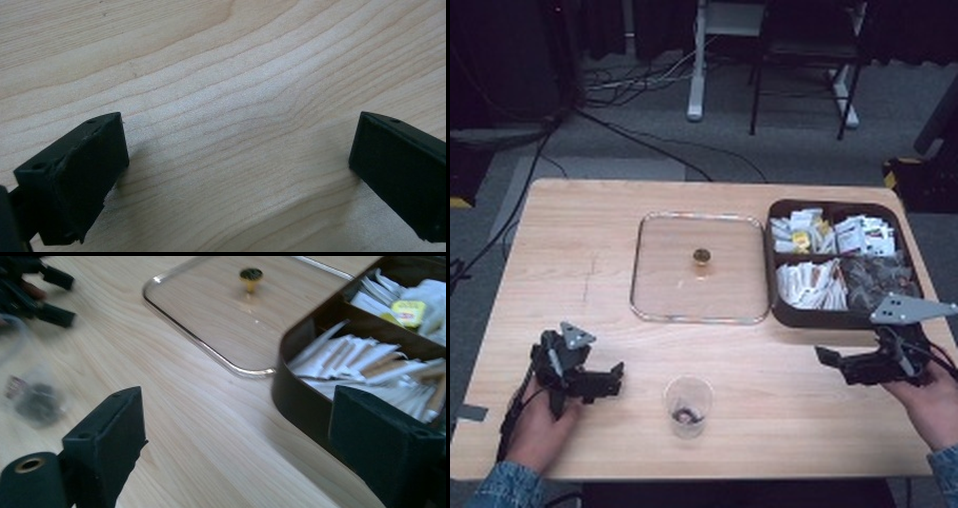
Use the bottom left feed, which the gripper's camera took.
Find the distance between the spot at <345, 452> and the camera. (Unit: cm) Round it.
Close to 9cm.

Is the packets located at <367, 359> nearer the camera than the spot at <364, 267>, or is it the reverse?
Should be the packets located at <367, 359>.

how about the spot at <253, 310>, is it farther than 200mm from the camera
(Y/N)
Y.

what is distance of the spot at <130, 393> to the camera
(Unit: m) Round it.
Looks like 0.09m.

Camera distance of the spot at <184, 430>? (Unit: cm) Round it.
24cm from the camera.

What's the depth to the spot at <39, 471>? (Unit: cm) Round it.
Roughly 6cm.

